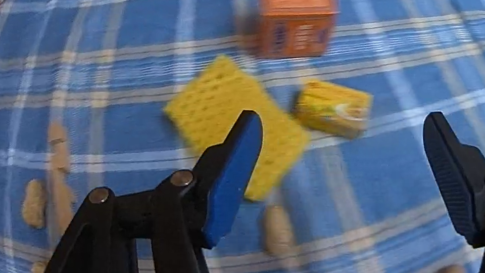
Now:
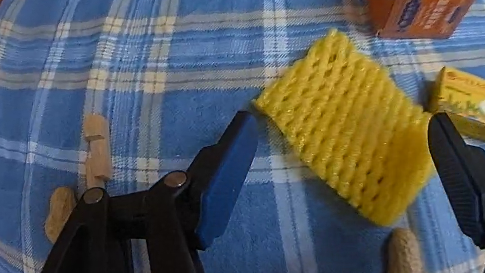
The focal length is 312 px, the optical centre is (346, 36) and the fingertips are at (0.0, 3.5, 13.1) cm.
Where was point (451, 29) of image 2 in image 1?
[323, 48]
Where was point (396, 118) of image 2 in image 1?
[263, 119]
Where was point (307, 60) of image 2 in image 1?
[200, 78]
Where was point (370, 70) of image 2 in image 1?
[247, 84]
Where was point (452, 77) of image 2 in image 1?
[314, 87]
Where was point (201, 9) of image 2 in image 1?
[132, 43]
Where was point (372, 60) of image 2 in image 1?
[252, 76]
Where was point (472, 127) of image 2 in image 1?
[330, 126]
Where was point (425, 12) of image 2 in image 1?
[292, 36]
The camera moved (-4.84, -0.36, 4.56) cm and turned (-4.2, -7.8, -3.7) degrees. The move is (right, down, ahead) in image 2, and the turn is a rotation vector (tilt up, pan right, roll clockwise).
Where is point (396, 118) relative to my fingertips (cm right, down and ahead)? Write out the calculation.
Match in image 1: (263, 119)
Lens distortion: too large to triangulate
Depth: about 13.3 cm
Right of the camera = (x - centre x) * depth / focal length = (396 - 346) * 13.3 / 312 = 2.1 cm
Down from the camera = (y - centre y) * depth / focal length = (118 - 36) * 13.3 / 312 = 3.5 cm
From the fingertips = (right, down, depth) - fingertips = (2.1, 3.5, 13.3) - (0.0, 3.5, 13.1) = (2.1, 0.0, 0.2) cm
Between the fingers? maybe
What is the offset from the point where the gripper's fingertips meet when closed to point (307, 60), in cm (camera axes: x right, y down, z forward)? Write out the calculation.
Match in image 1: (200, 78)
Lens distortion: too large to triangulate
Depth: about 14.3 cm
Right of the camera = (x - centre x) * depth / focal length = (307 - 346) * 14.3 / 312 = -1.8 cm
Down from the camera = (y - centre y) * depth / focal length = (60 - 36) * 14.3 / 312 = 1.1 cm
From the fingertips = (right, down, depth) - fingertips = (-1.8, 1.1, 14.3) - (0.0, 3.5, 13.1) = (-1.8, -2.4, 1.2) cm
Between the fingers? no
